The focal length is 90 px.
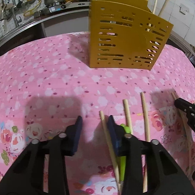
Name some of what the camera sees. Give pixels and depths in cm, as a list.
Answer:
- tablecloth (50, 84): 15.1 cm

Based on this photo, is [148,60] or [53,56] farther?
[53,56]

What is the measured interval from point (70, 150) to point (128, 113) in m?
0.10

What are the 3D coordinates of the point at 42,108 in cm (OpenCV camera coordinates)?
(-8.8, 1.9, 12.8)

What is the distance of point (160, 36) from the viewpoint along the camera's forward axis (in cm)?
11.4

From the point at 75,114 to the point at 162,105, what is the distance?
0.16 meters

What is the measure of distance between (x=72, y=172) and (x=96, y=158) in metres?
0.04

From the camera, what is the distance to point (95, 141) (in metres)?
0.12

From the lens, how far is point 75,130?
0.280ft

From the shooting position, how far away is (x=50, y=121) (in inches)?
4.77

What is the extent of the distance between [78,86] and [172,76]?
25.4 centimetres

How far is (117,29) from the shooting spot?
11.0 centimetres

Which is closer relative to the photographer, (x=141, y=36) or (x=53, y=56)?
(x=141, y=36)

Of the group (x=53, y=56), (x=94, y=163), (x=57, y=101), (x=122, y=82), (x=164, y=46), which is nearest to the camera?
(x=94, y=163)

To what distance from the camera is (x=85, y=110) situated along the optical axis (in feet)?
0.44

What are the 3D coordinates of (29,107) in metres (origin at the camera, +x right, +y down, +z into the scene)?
(-0.116, 0.018, 0.126)

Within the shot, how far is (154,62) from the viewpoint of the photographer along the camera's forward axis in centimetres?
17.5

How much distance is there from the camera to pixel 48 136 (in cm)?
11.0
